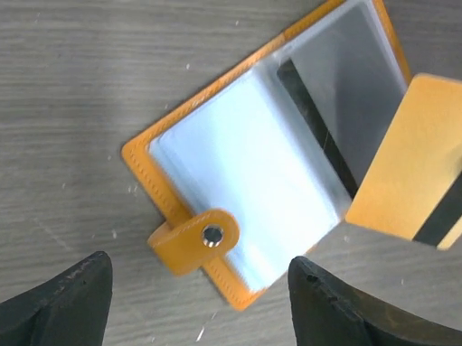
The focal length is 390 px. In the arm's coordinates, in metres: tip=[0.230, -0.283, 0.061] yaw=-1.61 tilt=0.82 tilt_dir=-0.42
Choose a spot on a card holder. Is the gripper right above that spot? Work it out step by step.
Card holder: at (177, 241)
Going straight down, the gripper lands at: (176, 251)
Gap right in the picture ≈ 0.001 m
Gap up in the picture ≈ 0.005 m
Picture right, in the arm's axes = (cos(yaw), sin(yaw)) = (cos(-1.61), sin(-1.61)) = (-0.039, -0.999)
Picture up, in the arm's axes = (-sin(yaw), cos(yaw)) = (0.999, -0.039)
Move = gap right × picture right + gap up × picture up = 0.001 × (-0.039, -0.999) + 0.005 × (0.999, -0.039) = (0.005, -0.001) m
Goal = tip + move = (0.230, -0.283) + (0.005, -0.001) = (0.235, -0.284) m
Distance to move = √(0.005² + (-0.001)²) = 0.005 m
Lined up (within 0.02 m)? 0.005 < 0.02, so yes
